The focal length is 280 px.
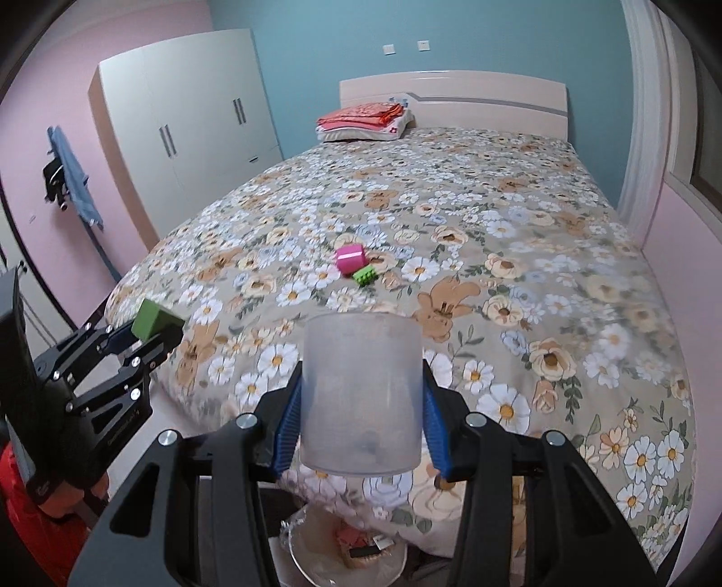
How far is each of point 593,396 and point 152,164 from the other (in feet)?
8.286

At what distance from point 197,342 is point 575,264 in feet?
2.715

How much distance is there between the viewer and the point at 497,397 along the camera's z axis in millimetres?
317

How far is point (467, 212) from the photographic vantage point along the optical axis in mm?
711

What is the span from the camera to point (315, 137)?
90.17 inches

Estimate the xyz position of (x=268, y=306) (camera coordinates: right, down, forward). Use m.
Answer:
(-0.193, 0.011, 0.536)

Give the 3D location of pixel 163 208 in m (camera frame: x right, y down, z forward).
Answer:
(-1.564, -0.715, 1.650)

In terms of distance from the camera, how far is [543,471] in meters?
0.054

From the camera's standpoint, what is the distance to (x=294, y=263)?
63.8 centimetres

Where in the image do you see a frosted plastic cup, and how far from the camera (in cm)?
[361, 398], 8.1 cm

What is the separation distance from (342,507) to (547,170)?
54.60 inches

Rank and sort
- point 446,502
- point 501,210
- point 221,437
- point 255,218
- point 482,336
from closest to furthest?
point 221,437, point 446,502, point 482,336, point 501,210, point 255,218

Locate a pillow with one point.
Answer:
[363,119]

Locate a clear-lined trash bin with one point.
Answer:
(347,550)

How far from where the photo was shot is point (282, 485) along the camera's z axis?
0.351 meters

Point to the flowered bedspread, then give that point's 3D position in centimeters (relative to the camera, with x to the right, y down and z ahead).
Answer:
(519,271), at (31.5, -6.0, 49.9)

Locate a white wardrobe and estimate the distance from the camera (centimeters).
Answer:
(190, 117), 154.1 centimeters

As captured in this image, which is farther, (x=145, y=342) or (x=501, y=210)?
(x=501, y=210)

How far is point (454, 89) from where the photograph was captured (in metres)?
1.467

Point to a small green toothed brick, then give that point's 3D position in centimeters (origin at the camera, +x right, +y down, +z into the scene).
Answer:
(364, 273), at (0.0, -5.3, 54.9)

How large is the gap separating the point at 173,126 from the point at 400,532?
2554 mm

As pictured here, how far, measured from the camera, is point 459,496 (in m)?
0.245

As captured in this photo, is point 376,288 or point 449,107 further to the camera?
point 449,107
